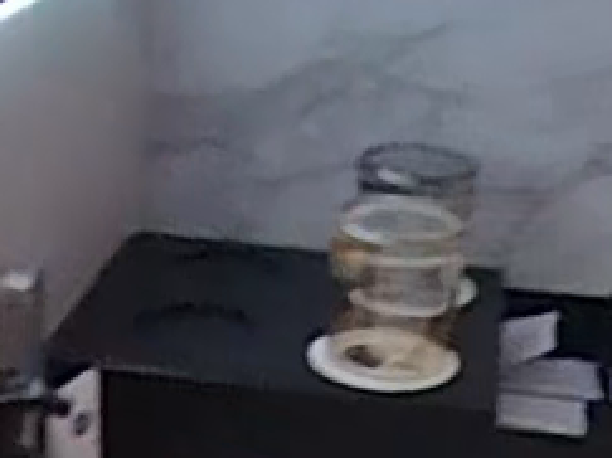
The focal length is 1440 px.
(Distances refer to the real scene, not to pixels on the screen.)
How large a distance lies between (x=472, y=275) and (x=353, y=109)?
0.16 metres

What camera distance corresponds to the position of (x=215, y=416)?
82.3 centimetres

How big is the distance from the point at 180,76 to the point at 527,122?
26.8cm

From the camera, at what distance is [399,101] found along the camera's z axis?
1070 millimetres

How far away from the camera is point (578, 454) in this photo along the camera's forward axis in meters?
0.84

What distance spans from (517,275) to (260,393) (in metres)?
0.31

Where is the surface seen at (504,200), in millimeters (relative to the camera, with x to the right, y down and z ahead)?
(141, -20, 1037)

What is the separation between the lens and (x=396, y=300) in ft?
3.01

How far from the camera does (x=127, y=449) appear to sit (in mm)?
838

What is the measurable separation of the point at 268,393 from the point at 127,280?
0.15 metres

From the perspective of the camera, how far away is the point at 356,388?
0.82m

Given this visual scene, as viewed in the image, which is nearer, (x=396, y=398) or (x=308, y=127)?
(x=396, y=398)

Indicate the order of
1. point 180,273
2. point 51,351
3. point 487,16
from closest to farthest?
point 51,351
point 180,273
point 487,16

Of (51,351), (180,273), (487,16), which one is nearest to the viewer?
(51,351)

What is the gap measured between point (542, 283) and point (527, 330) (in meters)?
0.12

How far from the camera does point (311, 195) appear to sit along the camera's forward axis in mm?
1047

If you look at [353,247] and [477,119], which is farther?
[477,119]

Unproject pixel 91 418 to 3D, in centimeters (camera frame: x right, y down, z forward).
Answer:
(-11.7, 10.4, 77.8)

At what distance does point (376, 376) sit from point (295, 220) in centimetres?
23.5

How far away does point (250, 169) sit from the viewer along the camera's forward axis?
3.552 feet

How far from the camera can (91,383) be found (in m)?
0.78

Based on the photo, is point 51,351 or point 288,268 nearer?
point 51,351

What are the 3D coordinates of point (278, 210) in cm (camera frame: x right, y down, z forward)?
(-2.0, -1.4, 105.6)
